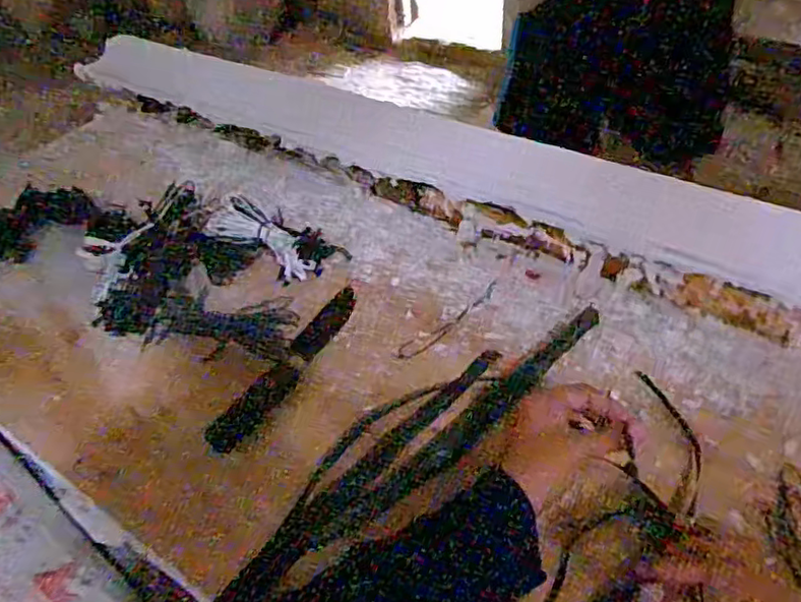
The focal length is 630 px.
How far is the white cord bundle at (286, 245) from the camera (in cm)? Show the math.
Edges: (220, 205), (323, 269)
Actual span across the view ≈ 13.0 cm
Span in the image = √((323 − 220)² + (269 − 205)²) = 121 px
Depth = focal length × actual span ÷ span in the image = 630 × 13.0 ÷ 121 = 67.7 cm
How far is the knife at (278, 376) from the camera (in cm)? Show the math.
Edges: (356, 299), (212, 450)
Actual span across the view ≈ 19.7 cm
Span in the image = √((356 − 212)² + (450 − 299)²) = 209 px
Depth = focal length × actual span ÷ span in the image = 630 × 19.7 ÷ 209 = 59.4 cm
